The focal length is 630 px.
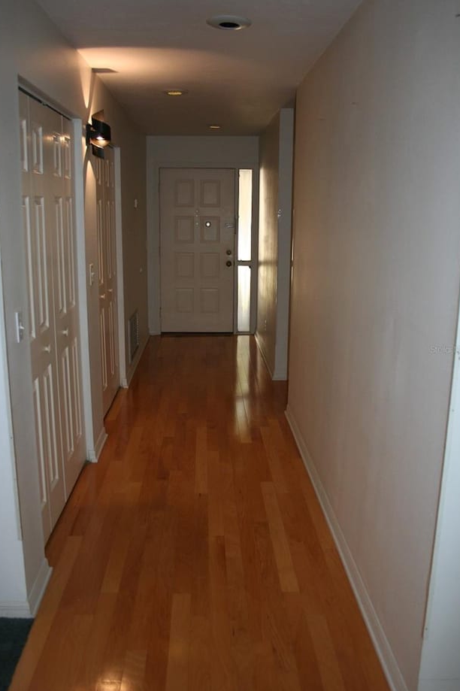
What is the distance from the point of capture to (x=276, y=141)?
19.0 feet

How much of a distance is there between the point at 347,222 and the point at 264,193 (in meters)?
4.21

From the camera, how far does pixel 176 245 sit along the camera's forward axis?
25.8ft

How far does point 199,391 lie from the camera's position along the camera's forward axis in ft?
18.2

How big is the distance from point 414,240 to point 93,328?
2.57 m

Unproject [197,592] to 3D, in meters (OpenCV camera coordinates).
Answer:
(-0.14, 1.05, 2.67)

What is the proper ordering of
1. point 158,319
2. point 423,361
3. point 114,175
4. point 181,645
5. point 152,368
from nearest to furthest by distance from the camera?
point 423,361 → point 181,645 → point 114,175 → point 152,368 → point 158,319

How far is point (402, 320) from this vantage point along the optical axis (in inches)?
81.6

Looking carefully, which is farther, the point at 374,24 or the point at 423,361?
the point at 374,24

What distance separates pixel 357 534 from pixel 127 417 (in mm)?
2538

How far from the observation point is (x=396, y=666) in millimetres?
2101

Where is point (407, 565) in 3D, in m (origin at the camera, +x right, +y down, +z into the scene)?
(0.57, 0.70, 2.01)

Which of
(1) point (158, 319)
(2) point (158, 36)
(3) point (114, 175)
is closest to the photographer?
(2) point (158, 36)

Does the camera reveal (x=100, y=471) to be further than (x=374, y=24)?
Yes

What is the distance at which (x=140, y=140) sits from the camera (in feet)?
23.0

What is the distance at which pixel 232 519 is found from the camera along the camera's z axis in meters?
3.29

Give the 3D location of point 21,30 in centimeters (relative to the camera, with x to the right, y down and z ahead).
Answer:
(-81, -122, 245)

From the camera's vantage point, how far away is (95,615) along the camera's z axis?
8.23 ft

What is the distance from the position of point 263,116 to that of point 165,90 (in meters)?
1.51

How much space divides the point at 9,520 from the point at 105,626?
1.83 ft

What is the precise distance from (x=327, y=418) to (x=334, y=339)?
0.45m

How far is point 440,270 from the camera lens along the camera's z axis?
174 centimetres

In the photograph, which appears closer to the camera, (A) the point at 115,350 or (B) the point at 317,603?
(B) the point at 317,603
